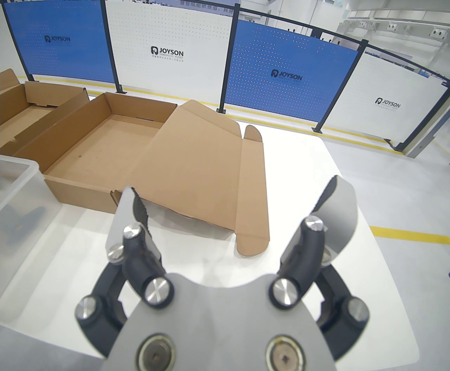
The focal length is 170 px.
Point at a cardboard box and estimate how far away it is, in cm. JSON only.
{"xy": [186, 158], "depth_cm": 34.9}
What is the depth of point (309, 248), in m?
0.071
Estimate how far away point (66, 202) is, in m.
0.284
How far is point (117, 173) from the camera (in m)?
0.351
